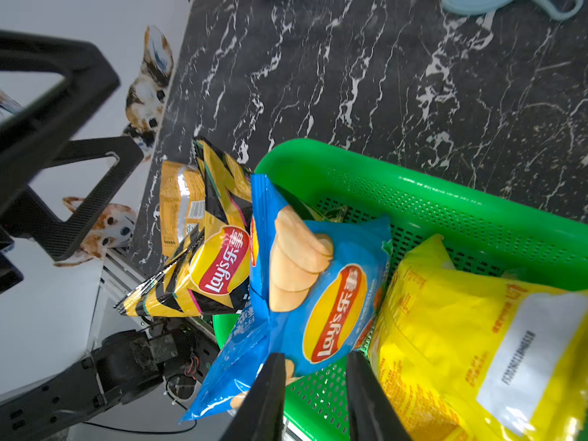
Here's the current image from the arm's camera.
- The green basket located at (499, 235) is on the left or the right of the end effector? Tell me briefly.
- Right, judging by the image.
- How far ahead of the fingertips, along the gripper's axis, is the green basket located at (499, 235)? Tell me briefly.
- About 0.136 m along the axis.
- How much space is there between your fingertips and the yellow chips bag located at (487, 350)? Tell me briefly.
- My estimate: 0.092 m.
